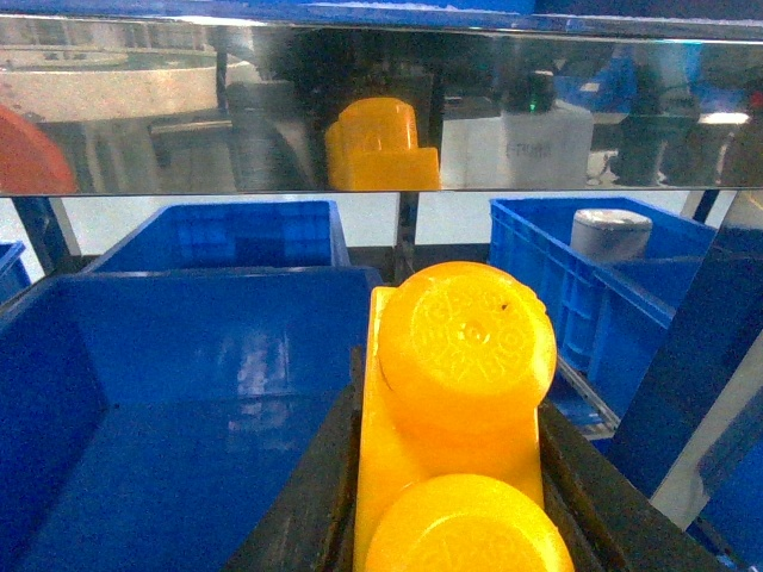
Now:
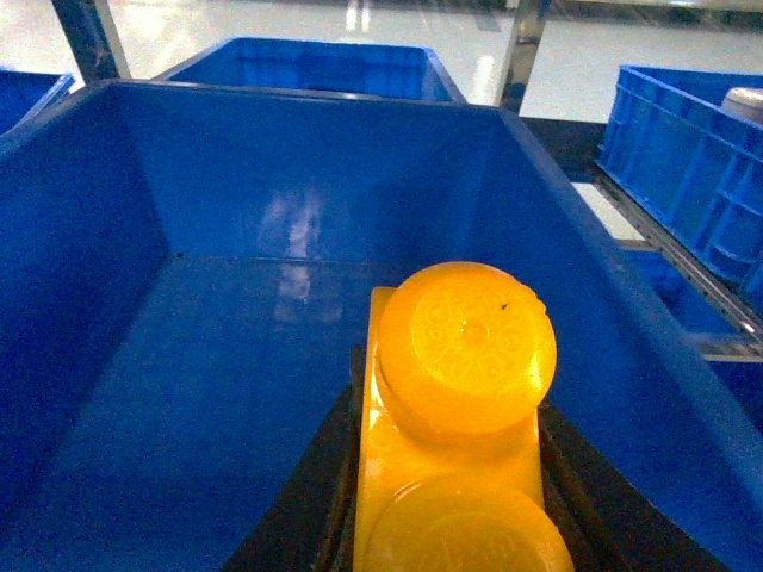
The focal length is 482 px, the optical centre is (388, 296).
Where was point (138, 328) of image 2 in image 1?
[79, 478]
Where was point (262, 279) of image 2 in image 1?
[189, 420]
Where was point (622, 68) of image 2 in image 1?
[491, 201]
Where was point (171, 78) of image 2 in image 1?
[112, 258]
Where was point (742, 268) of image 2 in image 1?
[586, 360]
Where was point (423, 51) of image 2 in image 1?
[328, 204]
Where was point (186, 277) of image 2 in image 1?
[123, 426]
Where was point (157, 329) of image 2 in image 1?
[96, 477]
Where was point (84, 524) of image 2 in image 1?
out of view
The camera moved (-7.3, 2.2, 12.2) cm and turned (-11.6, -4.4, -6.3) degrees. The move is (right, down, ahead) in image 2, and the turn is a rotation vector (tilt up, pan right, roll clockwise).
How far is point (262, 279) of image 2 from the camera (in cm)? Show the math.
In image 1: (189, 420)
Lens distortion: small
Corrected for the turn = (189, 420) rotated by (11.6, 4.4, 6.3) degrees = (229, 299)
Shift in x = 229 - 262 = -33 px
Pixels from centre = 229 - 388 = -159 px
Depth = (focal length * move right - pixels from centre * move ahead) / shift = (482 * (-7.3) - (-159) * 12.2) / (-33) = (-3518.6 - (-1939.8)) / (-33) = -1578.8 / (-33) = 47.8 cm
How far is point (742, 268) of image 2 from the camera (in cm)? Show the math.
In image 1: (586, 360)
Lens distortion: small
Corrected for the turn = (586, 360) rotated by (11.6, 4.4, 6.3) degrees = (625, 287)
Shift in x = 625 - 742 = -117 px
Pixels from centre = 625 - 388 = 237 px
Depth = (focal length * move right - pixels from centre * move ahead) / shift = (482 * (-7.3) - 237 * 12.2) / (-117) = (-3518.6 - 2891.4) / (-117) = -6410 / (-117) = 54.8 cm
